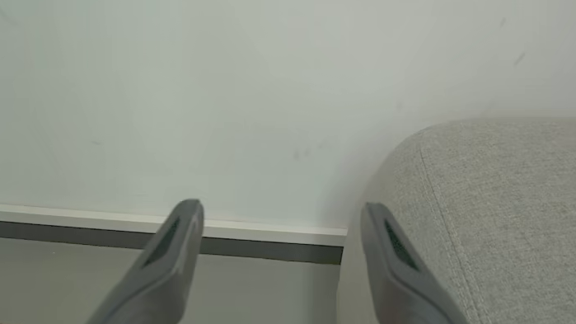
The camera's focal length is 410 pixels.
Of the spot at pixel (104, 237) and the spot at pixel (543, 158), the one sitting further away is the spot at pixel (104, 237).
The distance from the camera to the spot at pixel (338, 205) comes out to 59 centimetres.
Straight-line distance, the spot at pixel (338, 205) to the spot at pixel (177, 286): 51 centimetres.
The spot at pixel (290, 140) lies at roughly 53 centimetres from the camera.
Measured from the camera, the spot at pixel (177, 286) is 8 centimetres away.
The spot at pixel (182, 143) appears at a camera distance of 54 centimetres.
